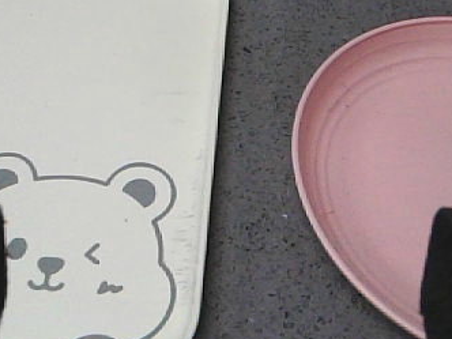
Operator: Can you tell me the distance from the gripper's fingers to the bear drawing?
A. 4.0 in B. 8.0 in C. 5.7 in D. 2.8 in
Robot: B
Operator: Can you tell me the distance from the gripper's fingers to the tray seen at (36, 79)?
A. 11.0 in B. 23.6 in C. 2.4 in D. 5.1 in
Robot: A
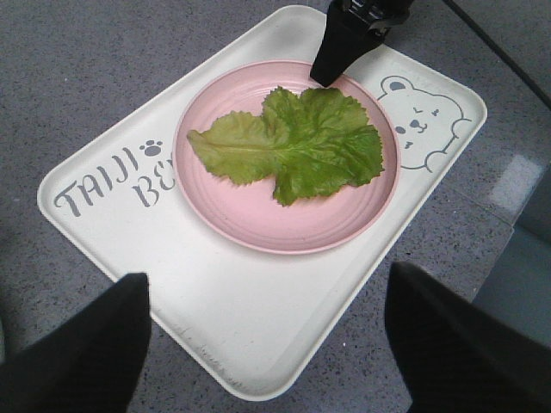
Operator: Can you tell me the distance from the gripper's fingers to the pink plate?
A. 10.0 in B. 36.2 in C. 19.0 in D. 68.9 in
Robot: A
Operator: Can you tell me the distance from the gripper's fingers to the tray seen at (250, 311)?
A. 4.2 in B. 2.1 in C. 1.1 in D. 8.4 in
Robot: D
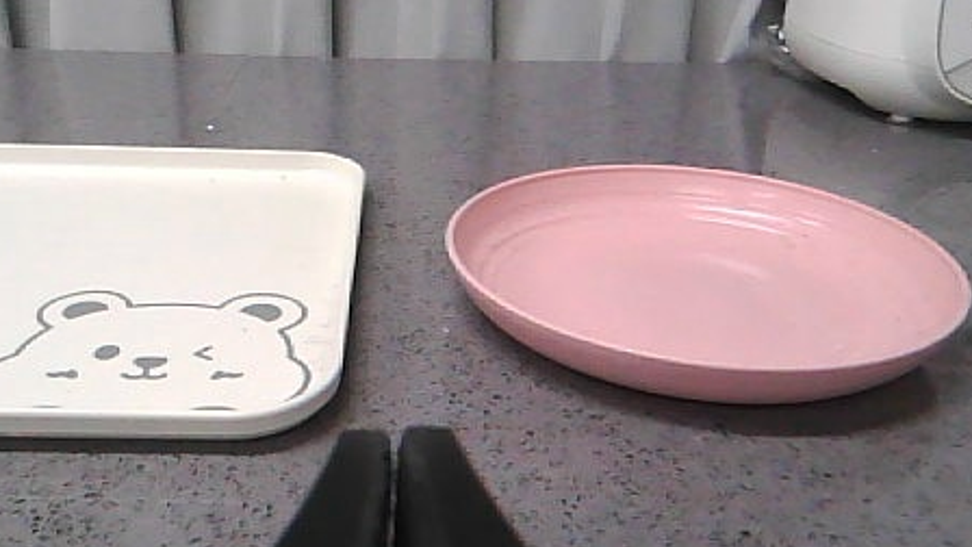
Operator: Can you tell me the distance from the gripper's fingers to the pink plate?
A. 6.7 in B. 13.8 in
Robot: B
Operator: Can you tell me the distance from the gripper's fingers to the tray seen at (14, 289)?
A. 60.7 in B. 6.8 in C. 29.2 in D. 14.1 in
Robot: D
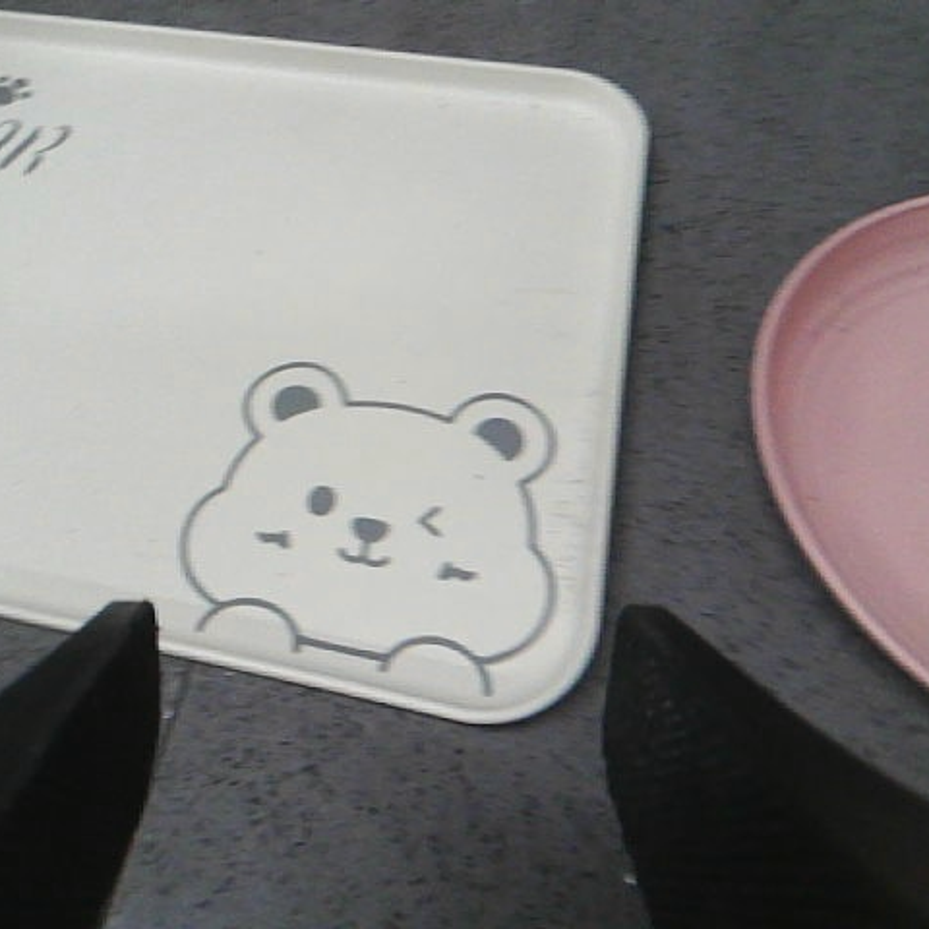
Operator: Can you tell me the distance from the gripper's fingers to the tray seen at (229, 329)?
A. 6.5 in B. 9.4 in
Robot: B
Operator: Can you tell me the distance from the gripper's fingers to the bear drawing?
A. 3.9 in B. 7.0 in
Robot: B
